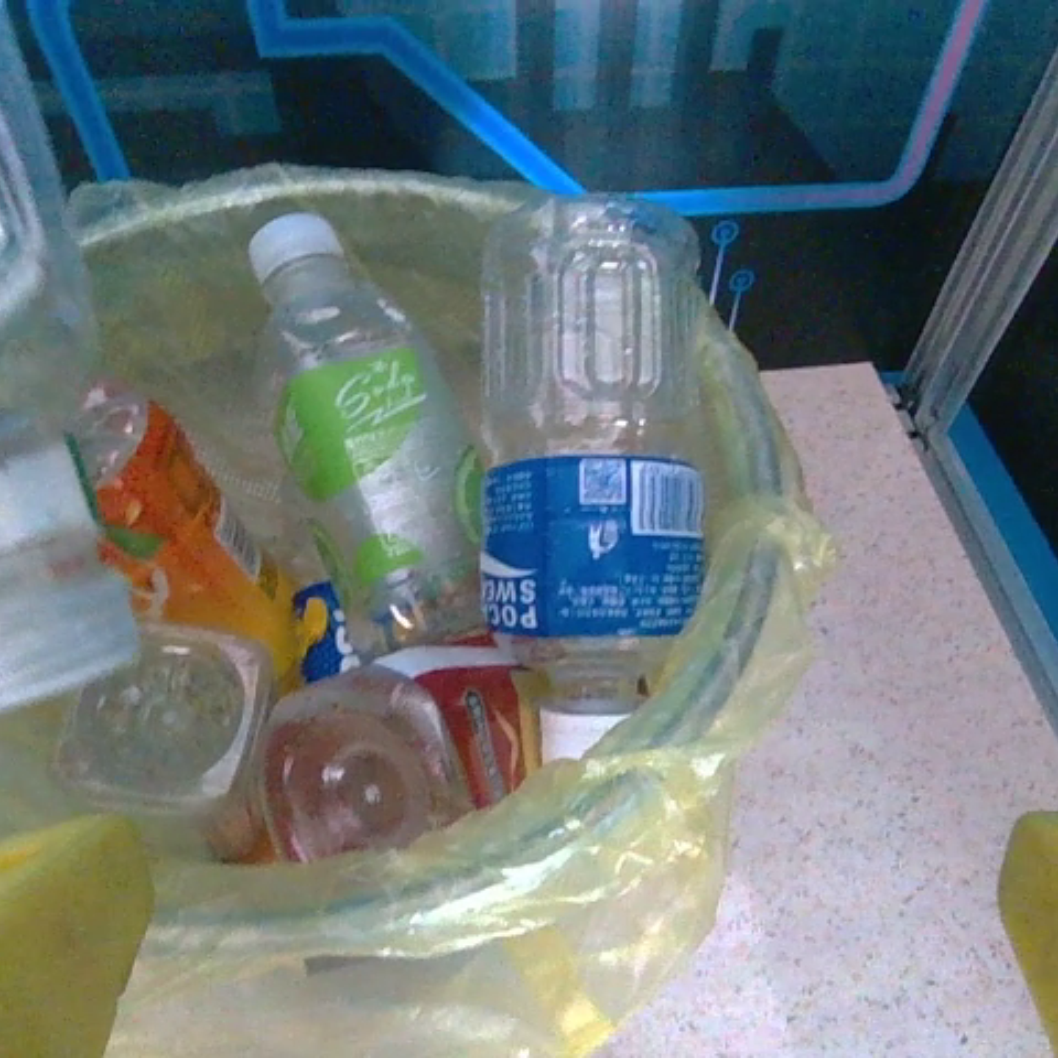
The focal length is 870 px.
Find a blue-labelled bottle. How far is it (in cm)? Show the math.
Location: (591, 494)
Edge pixels: (488, 478), (699, 478)
Size in pixels = 699 - 488 = 211 px
True size ≈ 5.7 cm
Distance from the camera = focal length * true size / size in pixels = 870 * 5.7 / 211 = 23.5 cm
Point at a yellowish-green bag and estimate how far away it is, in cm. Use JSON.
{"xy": [527, 924], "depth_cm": 17.1}
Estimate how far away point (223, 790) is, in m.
0.261
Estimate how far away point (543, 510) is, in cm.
22.3
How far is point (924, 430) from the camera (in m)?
0.652
